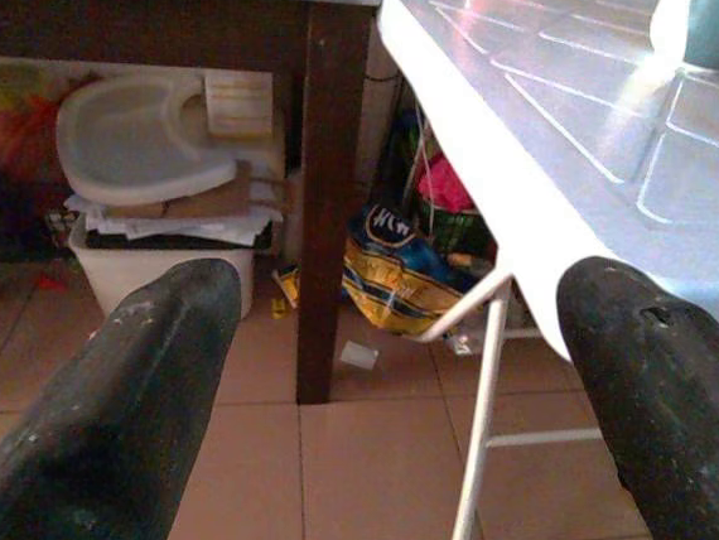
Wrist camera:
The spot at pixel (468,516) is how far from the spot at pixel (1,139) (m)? 0.992
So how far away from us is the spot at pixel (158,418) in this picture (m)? 0.066
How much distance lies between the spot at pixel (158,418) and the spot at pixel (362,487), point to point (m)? 0.810
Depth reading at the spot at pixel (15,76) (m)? 0.878
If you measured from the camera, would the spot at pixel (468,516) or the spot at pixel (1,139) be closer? spot at pixel (468,516)
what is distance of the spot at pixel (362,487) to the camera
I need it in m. 0.808
